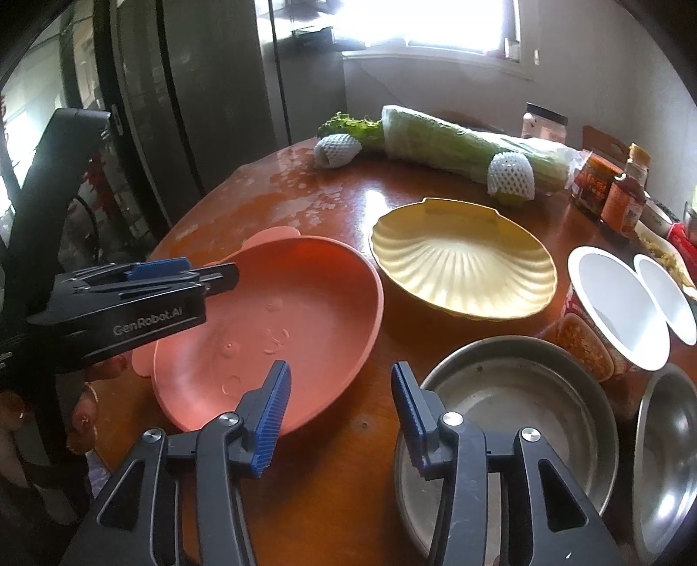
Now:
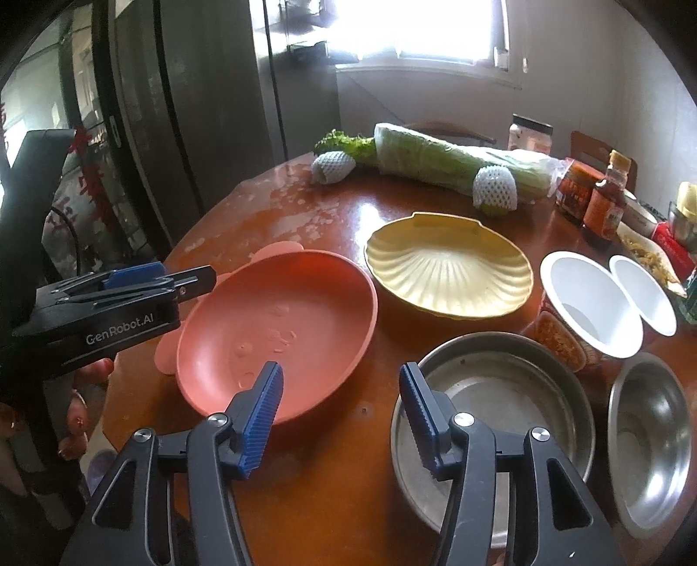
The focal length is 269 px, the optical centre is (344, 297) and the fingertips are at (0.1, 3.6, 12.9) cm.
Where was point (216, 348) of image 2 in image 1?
[199, 348]
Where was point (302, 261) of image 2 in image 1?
[299, 248]
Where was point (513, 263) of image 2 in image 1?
[534, 257]
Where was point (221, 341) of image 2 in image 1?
[205, 339]
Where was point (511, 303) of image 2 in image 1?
[533, 302]
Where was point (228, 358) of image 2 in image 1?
[212, 359]
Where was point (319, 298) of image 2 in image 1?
[318, 290]
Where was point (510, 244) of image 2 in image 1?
[531, 237]
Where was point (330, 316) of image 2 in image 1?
[329, 312]
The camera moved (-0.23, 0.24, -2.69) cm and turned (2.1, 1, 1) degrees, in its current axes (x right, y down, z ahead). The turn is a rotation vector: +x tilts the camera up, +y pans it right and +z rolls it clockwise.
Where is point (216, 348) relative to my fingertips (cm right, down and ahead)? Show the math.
Match in image 1: (199, 348)
Lens distortion: too large to triangulate
Depth ≈ 18.2 cm
Right of the camera ≈ -9.5 cm
Down from the camera ≈ 3.8 cm
Offset = (right, down, depth) − fingertips = (-9.5, 3.8, 18.2) − (0.1, 3.6, 12.9) = (-9.6, 0.2, 5.3) cm
Would the fingertips close on that exact spot? no
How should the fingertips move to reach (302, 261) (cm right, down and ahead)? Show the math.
Match in image 1: (299, 248)
Lens distortion: small
Corrected for the turn = (299, 248) rotated by (-2.1, -1, -1) degrees = (294, 259)
Disparity in x = 294 − 302 = -8 px, too small to triangulate
Depth ≈ 22.5 cm
Right of the camera = (x − centre x) × depth ÷ focal length = (302 − 344) × 22.5 ÷ 269 = -3.5 cm
Down from the camera = (y − centre y) × depth ÷ focal length = (261 − 297) × 22.5 ÷ 269 = -3.0 cm
Offset = (right, down, depth) − fingertips = (-3.5, -3.0, 22.5) − (0.1, 3.6, 12.9) = (-3.6, -6.6, 9.6) cm
Would the fingertips close on that exact spot? no
